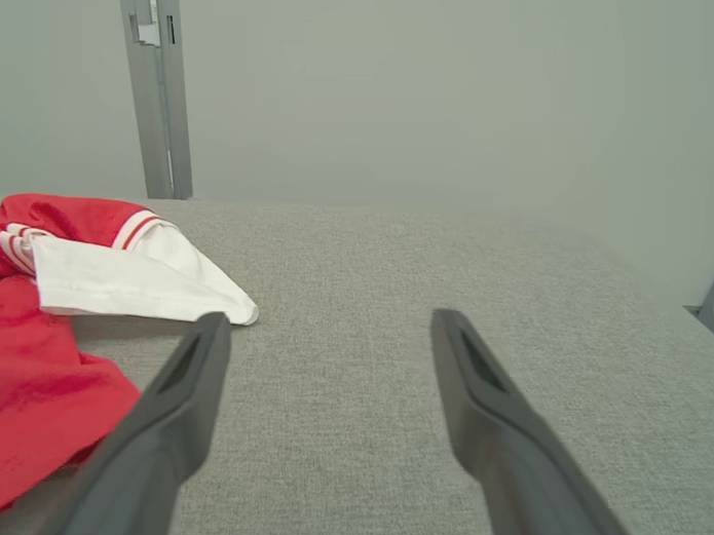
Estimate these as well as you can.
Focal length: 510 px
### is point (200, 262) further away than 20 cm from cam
yep

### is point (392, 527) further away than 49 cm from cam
nope

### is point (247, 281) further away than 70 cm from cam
nope

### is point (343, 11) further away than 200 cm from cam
nope

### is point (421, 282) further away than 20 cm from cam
yep

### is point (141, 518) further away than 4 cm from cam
yep

